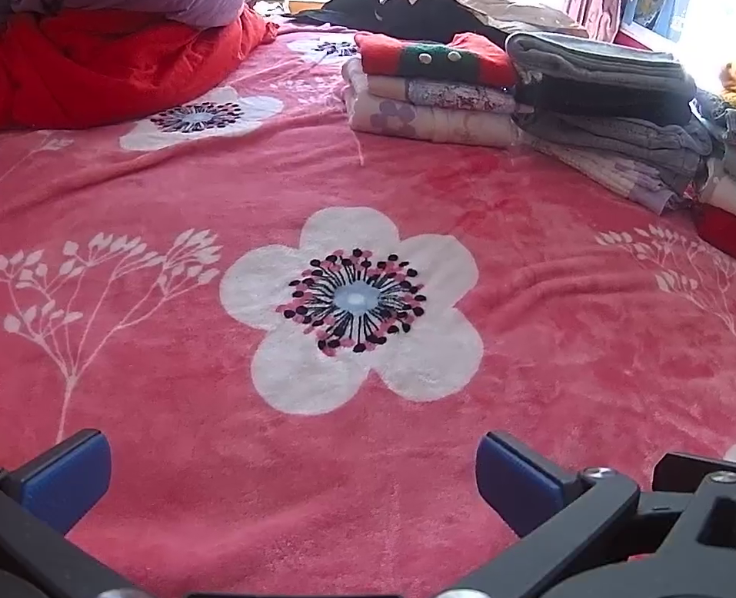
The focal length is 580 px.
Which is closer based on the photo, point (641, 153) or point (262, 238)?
point (262, 238)

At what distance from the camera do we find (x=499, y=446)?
13.5cm

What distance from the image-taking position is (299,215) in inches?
20.60

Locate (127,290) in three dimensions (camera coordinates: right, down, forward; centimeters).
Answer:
(-18.9, -0.7, 42.3)

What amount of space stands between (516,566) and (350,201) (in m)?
0.501

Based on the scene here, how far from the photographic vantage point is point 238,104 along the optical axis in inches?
29.14

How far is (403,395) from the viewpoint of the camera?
1.264ft

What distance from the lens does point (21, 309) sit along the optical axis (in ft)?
1.268

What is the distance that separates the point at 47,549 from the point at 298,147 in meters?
0.603

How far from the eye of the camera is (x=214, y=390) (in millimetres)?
363

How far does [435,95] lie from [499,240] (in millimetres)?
225

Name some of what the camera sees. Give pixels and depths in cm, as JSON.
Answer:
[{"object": "red quilt", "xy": [85, 70], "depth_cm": 60.8}, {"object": "pink fleece blanket", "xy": [178, 362], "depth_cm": 37.5}]

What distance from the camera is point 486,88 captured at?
658 millimetres

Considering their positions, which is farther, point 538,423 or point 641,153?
point 641,153

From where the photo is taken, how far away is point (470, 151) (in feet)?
2.231

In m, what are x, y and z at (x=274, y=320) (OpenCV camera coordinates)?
(-0.069, 0.016, 0.422)

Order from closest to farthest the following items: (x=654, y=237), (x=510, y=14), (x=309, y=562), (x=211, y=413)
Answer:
(x=309, y=562) → (x=211, y=413) → (x=654, y=237) → (x=510, y=14)

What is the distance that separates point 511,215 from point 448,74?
20.1cm
